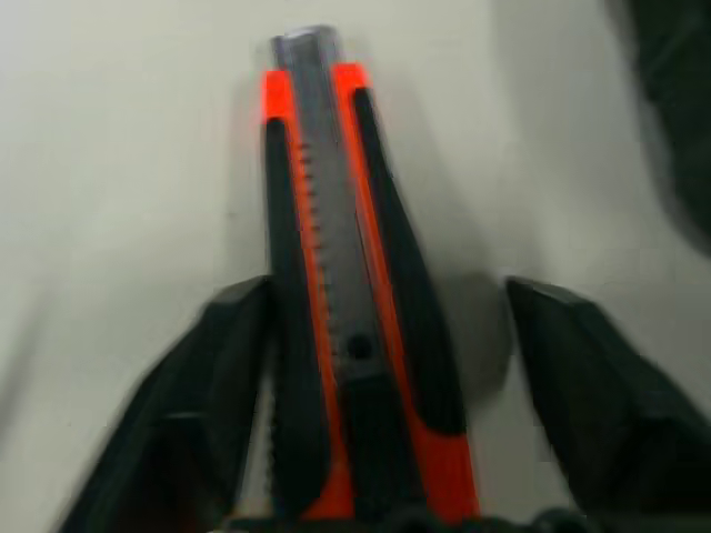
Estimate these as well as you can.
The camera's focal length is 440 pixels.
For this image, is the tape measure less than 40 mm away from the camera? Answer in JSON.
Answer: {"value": null}
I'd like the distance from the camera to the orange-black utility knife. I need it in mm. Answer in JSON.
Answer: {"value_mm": 90}
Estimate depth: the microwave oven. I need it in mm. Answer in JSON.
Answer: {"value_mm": null}
